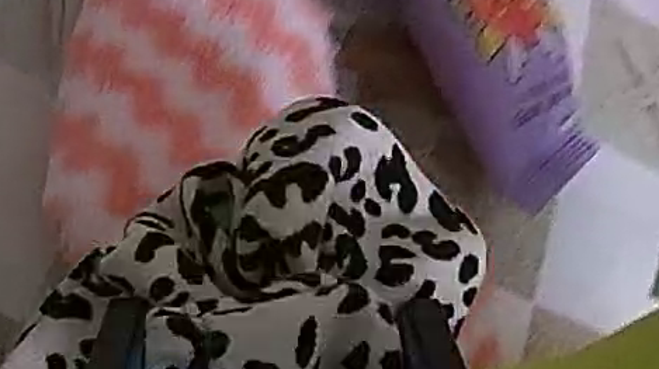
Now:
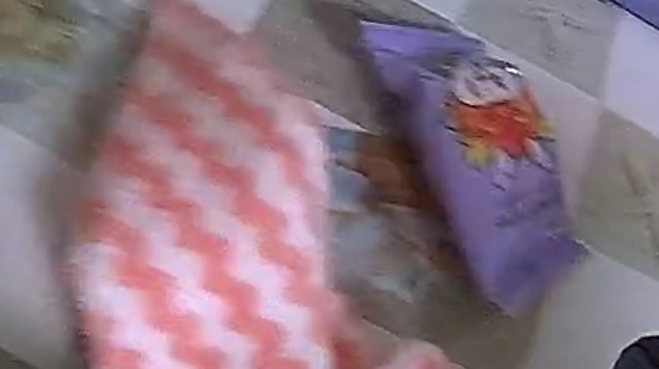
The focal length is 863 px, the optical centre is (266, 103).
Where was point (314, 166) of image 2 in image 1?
[322, 64]
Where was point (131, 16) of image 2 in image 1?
out of view
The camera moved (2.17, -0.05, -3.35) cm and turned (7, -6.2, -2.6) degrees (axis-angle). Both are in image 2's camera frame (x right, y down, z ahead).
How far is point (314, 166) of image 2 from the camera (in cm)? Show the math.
Match in image 1: (322, 64)
Lens distortion: small
With the camera's turn undone = (322, 64) rotated by (-7, 6.2, 2.6) degrees = (416, 175)
Shift in x = 416 - 314 = 102 px
Pixels from centre = 416 - 266 = 150 px
Depth = (focal length * move right - pixels from centre * move ahead) / shift = (863 * 2.17 - 150 * (-3.35)) / 102 = (1872.71 - (-502.5)) / 102 = 2375.21 / 102 = 23.3 cm
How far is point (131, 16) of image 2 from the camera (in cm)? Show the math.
Match in image 1: out of view, so can't triangulate
Depth by eye: about 29.6 cm
